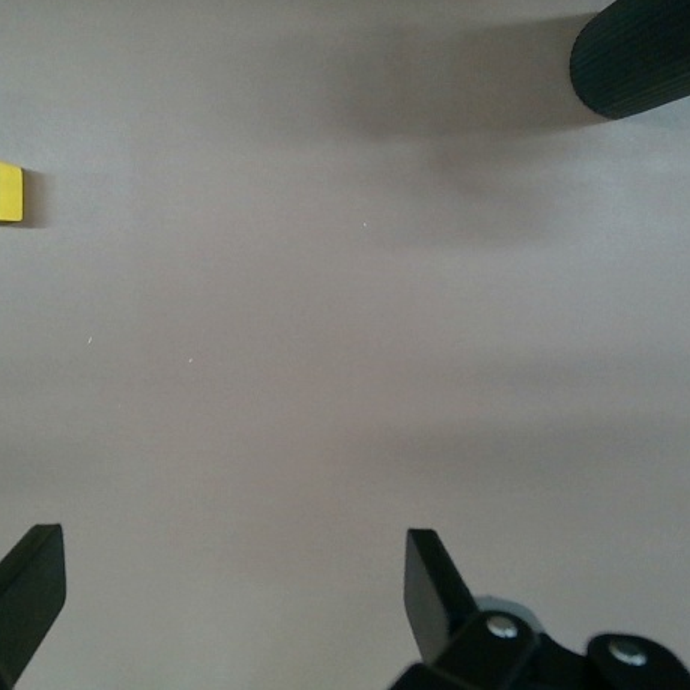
Prompt: One statement says the black cylinder at pixel [677, 36] is right of the image centre; another says it is left. Which should be rejected, the first or the second?
Response: the second

Prompt: Which direction, left or right, do you sweep the black cylinder at pixel [677, 36] to get it farther from the gripper, as the camera sees it?
Response: right

